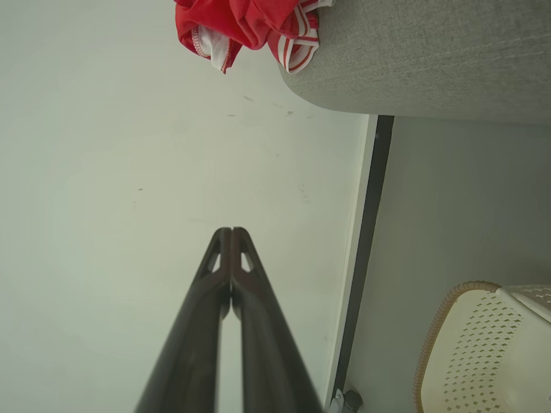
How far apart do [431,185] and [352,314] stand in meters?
0.475

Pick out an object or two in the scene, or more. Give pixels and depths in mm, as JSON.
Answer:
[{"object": "seat", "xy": [448, 57], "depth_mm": 180}]

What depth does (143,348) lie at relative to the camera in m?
0.752

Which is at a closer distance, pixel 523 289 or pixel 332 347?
pixel 523 289

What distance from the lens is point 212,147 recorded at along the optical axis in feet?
2.008

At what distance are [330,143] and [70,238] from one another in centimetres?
65.4

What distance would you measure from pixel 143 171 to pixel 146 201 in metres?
0.070

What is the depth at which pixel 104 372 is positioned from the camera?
2.445 ft

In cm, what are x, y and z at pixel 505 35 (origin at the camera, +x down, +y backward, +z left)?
(-8.2, -14.5, -11.0)

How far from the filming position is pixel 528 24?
0.134m

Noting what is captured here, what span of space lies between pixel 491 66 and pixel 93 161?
2.093 ft

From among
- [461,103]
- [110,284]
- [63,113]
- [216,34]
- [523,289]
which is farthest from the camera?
[110,284]

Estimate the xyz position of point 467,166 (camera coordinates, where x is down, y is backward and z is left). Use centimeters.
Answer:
(-7.1, -53.0, -33.9)

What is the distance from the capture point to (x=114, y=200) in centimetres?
59.2

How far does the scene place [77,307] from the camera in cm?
65.1

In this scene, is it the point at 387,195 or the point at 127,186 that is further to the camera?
the point at 387,195

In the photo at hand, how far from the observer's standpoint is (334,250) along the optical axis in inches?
31.11

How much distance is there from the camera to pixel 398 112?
0.321 m
